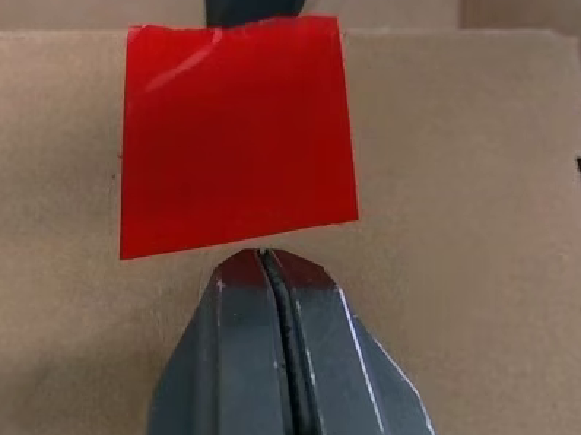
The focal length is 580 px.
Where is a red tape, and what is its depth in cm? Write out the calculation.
Pixel: (237, 136)
Endpoints: (123, 143), (349, 129)
Size in the image = √((349 - 123)² + (143 - 129)²) = 226 px
Actual size ≈ 4.5 cm
Depth = focal length × actual size / size in the image = 580 × 4.5 / 226 = 11.5 cm
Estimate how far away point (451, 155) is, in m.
0.113
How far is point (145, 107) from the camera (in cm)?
11.7
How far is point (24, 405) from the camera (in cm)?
9.8
